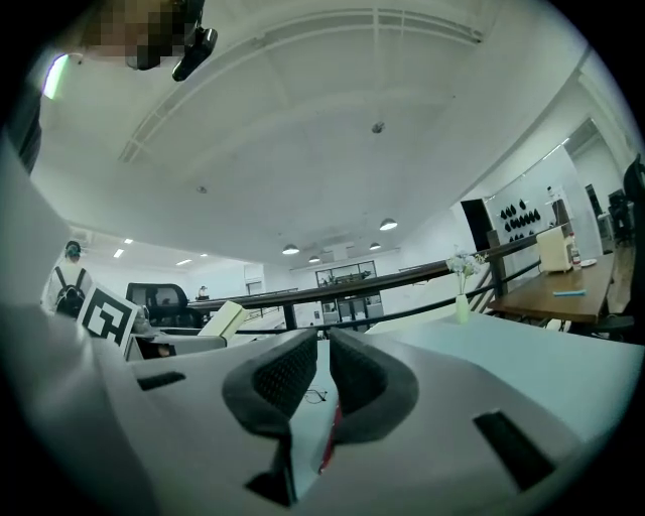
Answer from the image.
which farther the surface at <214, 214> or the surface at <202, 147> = surface at <214, 214>
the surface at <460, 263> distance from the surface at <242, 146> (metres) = 3.13
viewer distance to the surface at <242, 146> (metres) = 2.10
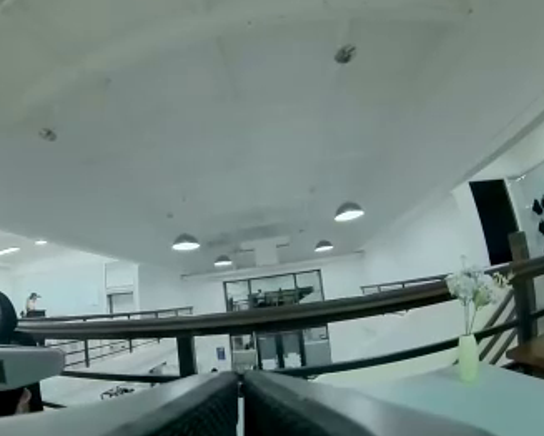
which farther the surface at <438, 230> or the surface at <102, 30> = surface at <438, 230>
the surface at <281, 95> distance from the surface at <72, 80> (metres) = 2.38
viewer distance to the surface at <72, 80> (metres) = 1.95
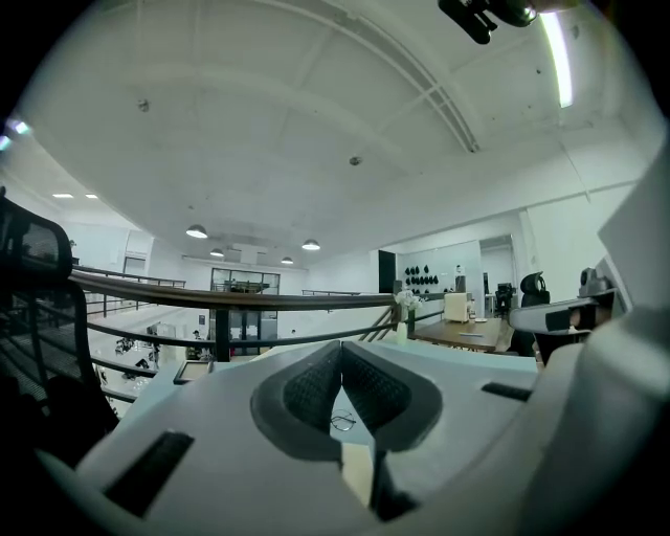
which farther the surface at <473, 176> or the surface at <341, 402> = surface at <473, 176>
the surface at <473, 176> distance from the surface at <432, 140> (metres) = 0.93
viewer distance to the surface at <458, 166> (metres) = 2.15
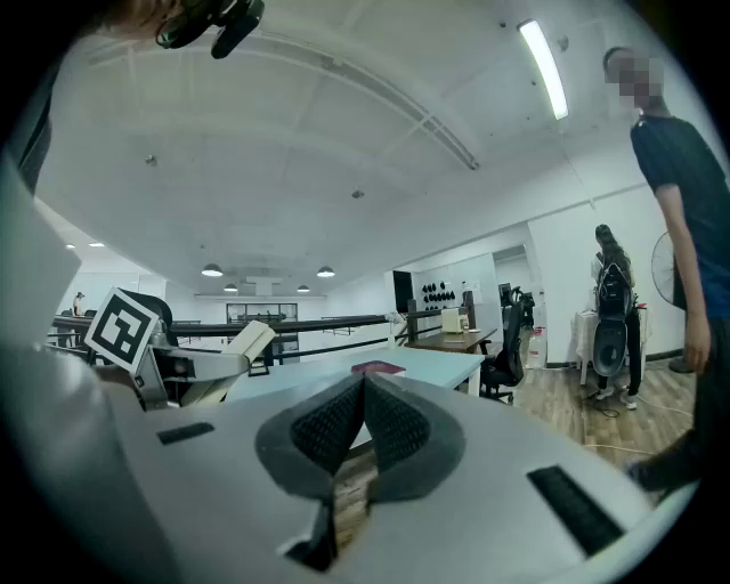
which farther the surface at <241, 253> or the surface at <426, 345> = surface at <241, 253>
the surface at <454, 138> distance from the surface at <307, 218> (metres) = 3.44
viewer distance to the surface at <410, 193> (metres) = 3.29
